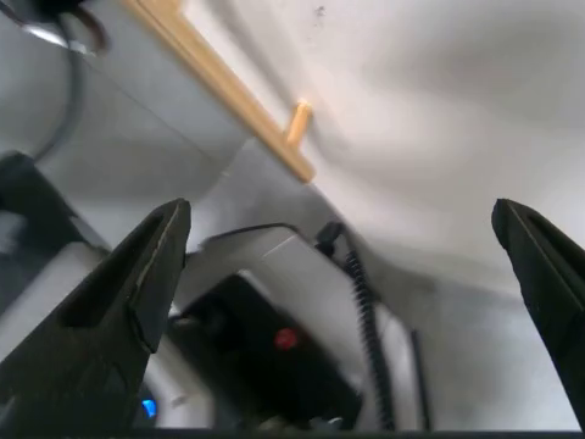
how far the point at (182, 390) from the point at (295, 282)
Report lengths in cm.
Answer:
26.6
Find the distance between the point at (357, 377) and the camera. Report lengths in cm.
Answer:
63.4
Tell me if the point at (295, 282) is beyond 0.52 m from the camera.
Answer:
Yes
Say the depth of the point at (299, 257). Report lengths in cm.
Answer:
70.8
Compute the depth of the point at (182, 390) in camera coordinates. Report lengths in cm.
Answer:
49.5
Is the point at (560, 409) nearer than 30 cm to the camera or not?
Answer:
No
